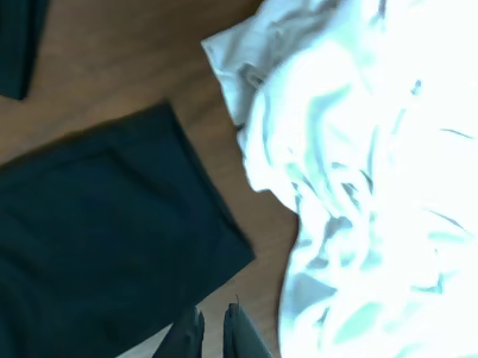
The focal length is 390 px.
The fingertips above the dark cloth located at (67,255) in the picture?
No.

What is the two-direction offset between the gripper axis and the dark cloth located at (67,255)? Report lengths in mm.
Left by 97 millimeters, down by 71 millimeters.

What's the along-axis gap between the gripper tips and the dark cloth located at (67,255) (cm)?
14.2 centimeters.

